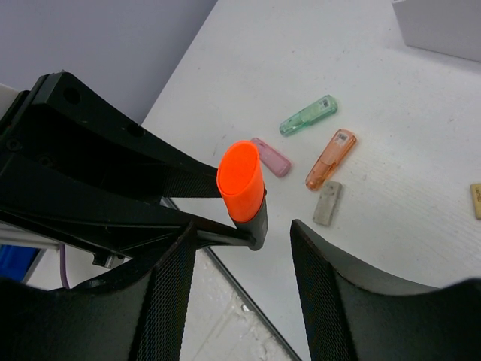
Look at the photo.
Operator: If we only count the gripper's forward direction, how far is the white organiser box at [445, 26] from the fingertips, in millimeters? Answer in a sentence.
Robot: The forward distance from the fingertips along the approach axis to the white organiser box at [445, 26] is 225 mm.
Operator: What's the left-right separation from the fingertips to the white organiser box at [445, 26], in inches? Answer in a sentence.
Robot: Centering the tool tip on the white organiser box at [445, 26] calls for a sideways translation of 8 in right.
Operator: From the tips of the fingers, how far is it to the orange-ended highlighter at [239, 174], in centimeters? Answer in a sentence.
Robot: The orange-ended highlighter at [239, 174] is located 4 cm from the end effector's fingertips.
